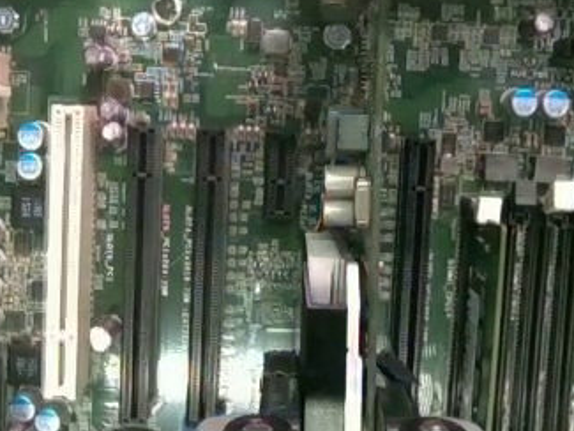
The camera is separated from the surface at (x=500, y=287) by 21 cm.
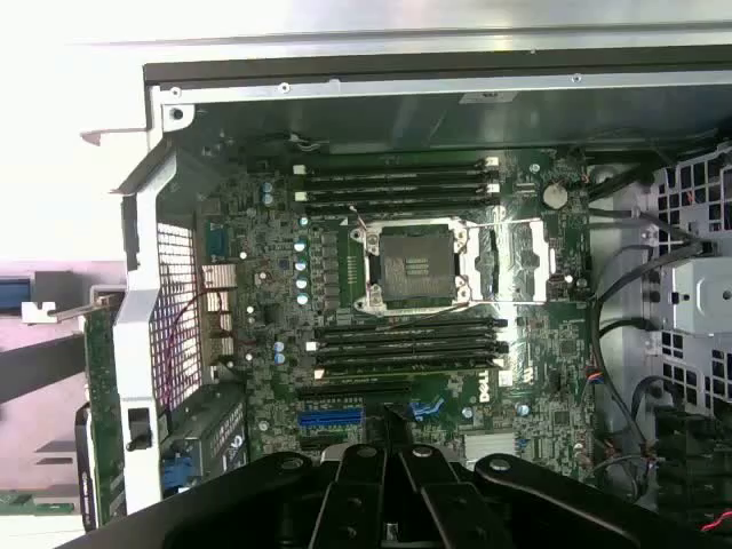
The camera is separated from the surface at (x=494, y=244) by 36 cm.
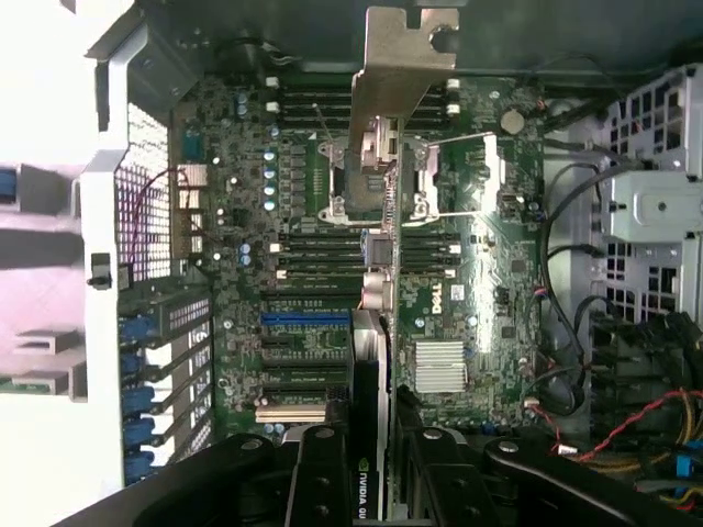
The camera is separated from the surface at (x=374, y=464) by 13 cm.
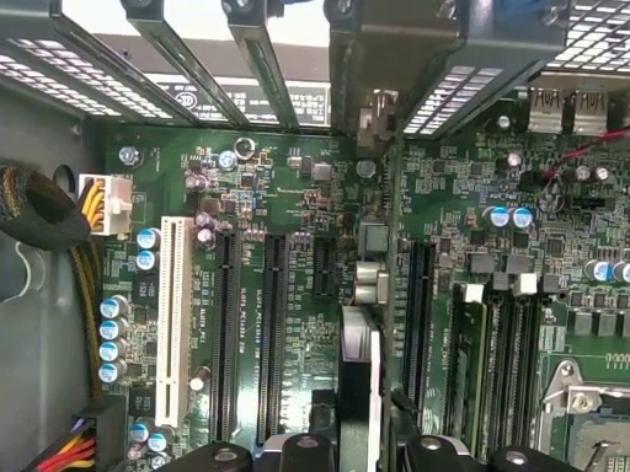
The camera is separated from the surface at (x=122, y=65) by 13 cm.
